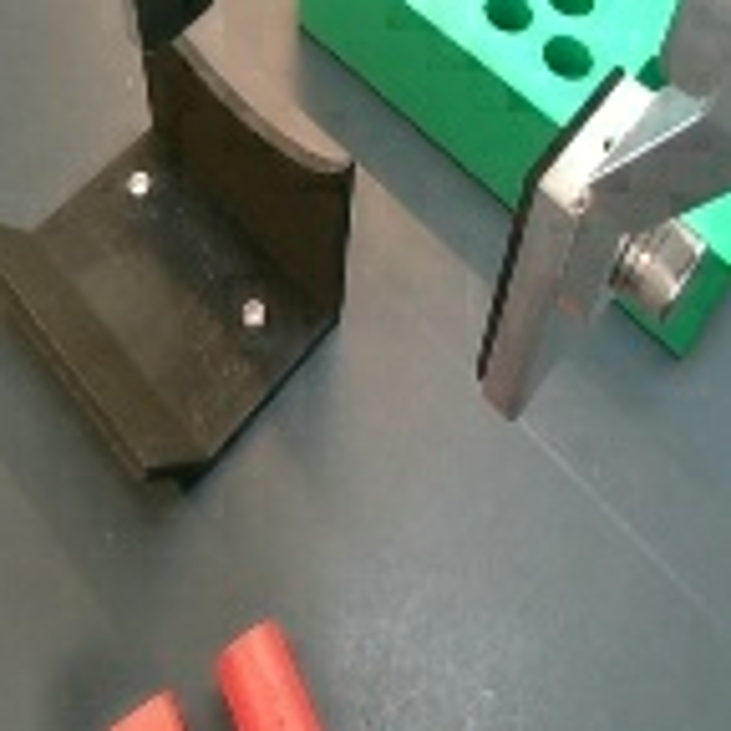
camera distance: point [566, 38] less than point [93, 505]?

nope

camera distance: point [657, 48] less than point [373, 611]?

nope

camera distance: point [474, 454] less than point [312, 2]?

yep

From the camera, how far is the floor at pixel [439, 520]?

31.1 centimeters, roughly.

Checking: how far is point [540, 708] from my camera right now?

28.6 centimeters or so.

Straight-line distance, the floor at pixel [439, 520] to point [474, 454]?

Around 2.7 centimeters, point to point.

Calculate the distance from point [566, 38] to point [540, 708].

Around 21.3 centimeters, point to point.

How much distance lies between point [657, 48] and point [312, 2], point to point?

About 16.5 centimeters, straight-line.

